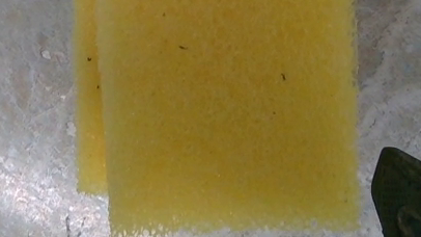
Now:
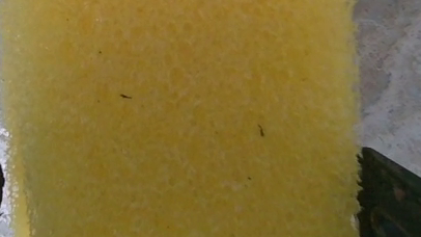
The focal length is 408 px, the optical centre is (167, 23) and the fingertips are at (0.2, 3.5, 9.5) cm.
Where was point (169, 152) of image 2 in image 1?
[214, 91]
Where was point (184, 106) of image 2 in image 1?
[226, 56]
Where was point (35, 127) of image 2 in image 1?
[113, 71]
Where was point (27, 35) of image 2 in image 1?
[109, 1]
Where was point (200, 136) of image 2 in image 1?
[238, 79]
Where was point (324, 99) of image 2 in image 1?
[330, 51]
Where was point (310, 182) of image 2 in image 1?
[320, 115]
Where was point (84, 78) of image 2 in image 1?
[151, 33]
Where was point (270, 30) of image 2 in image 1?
out of view
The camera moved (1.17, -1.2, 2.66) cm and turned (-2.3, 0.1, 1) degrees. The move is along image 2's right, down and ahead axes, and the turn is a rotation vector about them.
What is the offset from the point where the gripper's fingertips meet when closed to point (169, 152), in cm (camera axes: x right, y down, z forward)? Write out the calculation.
Match in image 1: (214, 91)
Lens distortion: small
With the camera's turn undone = (214, 91) rotated by (2.3, -0.1, -1) degrees = (214, 73)
Parallax in y = 73 - 152 = -79 px
Pixels from centre = 73 - 23 = 50 px
Depth = (focal length × move down - pixels from centre × move ahead) / parallax = (408 × (-1.2) - 50 × 2.66) / (-79) = (-489.6 - 133) / (-79) = -622.6 / (-79) = 7.9 cm
Right of the camera = (x - centre x) × depth / focal length = (169 - 167) × 7.9 / 408 = 0.0 cm
Down from the camera = (y - centre y) × depth / focal length = (152 - 23) × 7.9 / 408 = 2.5 cm
From the fingertips = (right, down, depth) - fingertips = (0.0, 2.5, 7.9) - (0.2, 3.5, 9.5) = (-0.2, -1.0, -1.6) cm
Would closing now pinch that exact spot? maybe
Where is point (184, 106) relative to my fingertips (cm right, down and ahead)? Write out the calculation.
Match in image 1: (226, 56)
Lens distortion: small
With the camera's turn undone = (226, 56) rotated by (2.3, -0.1, -1) degrees = (226, 39)
Parallax in y = 39 - 106 = -67 px
Pixels from centre = 39 - 23 = 16 px
Depth = (focal length × move down - pixels from centre × move ahead) / parallax = (408 × (-1.2) - 16 × 2.66) / (-67) = (-489.6 - 42.56) / (-67) = -532.16 / (-67) = 7.9 cm
Right of the camera = (x - centre x) × depth / focal length = (184 - 167) × 7.9 / 408 = 0.3 cm
Down from the camera = (y - centre y) × depth / focal length = (106 - 23) × 7.9 / 408 = 1.6 cm
From the fingertips = (right, down, depth) - fingertips = (0.3, 1.6, 7.9) - (0.2, 3.5, 9.5) = (0.1, -1.9, -1.6) cm
Would closing now pinch that exact spot? no
